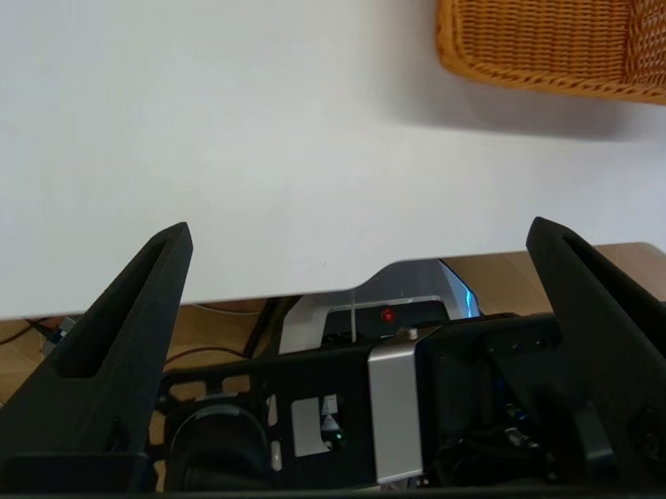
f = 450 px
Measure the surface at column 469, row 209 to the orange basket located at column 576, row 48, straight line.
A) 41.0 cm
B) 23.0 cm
B)
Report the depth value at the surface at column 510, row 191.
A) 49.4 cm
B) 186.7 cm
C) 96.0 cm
A)
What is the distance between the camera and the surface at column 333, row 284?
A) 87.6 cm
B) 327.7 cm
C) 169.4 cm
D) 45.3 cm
D)
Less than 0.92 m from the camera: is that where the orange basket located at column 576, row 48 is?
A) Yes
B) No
A)
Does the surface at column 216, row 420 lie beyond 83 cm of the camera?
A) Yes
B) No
B)
